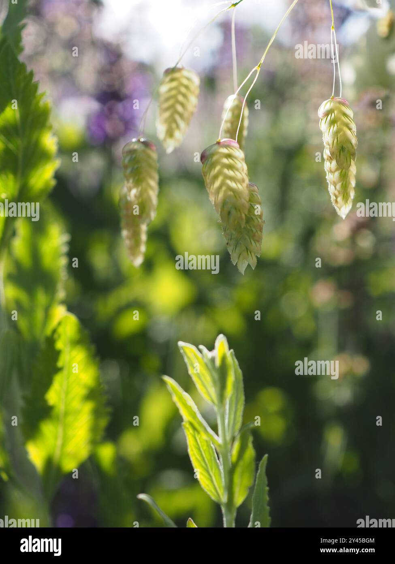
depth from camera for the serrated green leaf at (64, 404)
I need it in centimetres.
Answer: 18.4
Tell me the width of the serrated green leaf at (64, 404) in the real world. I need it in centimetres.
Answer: 1.6
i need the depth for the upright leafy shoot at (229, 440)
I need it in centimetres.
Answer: 16.1
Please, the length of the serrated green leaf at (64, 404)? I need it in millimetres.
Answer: 35
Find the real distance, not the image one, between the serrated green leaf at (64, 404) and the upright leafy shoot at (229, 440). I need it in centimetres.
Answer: 3.9
